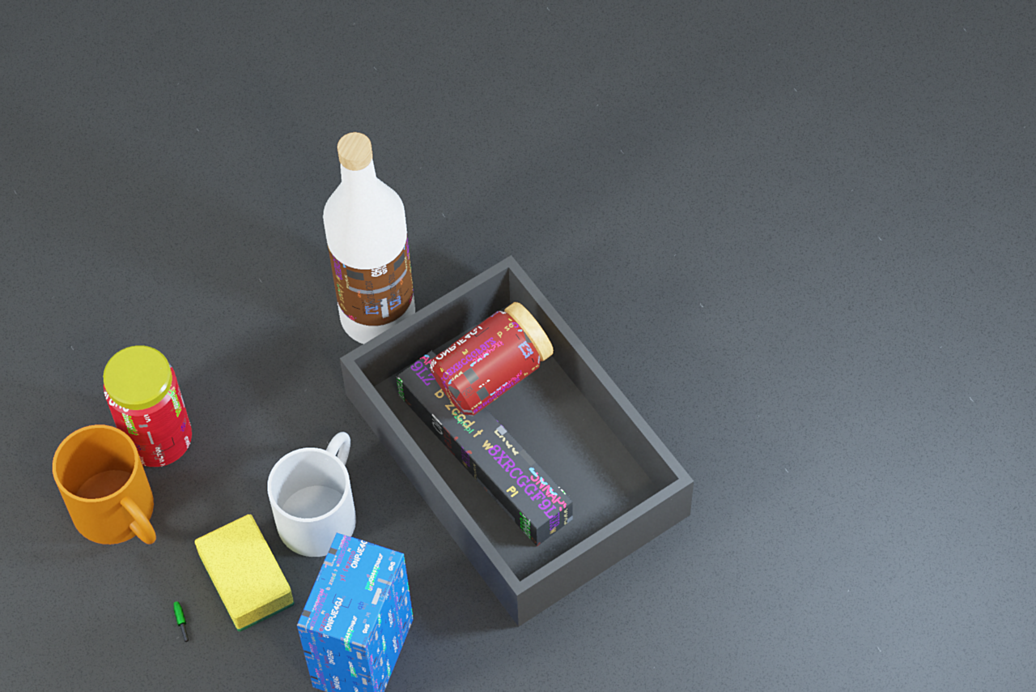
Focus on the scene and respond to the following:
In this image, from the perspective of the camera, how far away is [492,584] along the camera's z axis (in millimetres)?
2254

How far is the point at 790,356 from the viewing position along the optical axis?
238.6 centimetres

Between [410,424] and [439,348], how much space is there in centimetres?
8.9

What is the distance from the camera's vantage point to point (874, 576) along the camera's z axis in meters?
2.271

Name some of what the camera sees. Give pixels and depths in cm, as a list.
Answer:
- sponge (244, 573): 224.5 cm

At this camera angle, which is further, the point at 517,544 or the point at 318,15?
the point at 318,15

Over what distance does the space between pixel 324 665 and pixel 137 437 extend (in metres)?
0.298

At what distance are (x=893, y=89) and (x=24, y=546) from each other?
3.320 ft

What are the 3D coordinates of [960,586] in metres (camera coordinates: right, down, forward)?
(0.416, 0.226, 2.264)

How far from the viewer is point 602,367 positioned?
2384mm

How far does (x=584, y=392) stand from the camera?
235.7 centimetres

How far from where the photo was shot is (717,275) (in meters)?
2.433

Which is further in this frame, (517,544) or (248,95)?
(248,95)

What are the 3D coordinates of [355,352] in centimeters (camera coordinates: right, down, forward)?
(-15.6, 0.7, 231.1)

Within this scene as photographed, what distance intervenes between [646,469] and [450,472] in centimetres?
18.9

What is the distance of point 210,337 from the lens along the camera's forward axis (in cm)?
240.9

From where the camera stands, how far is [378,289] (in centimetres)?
230.5
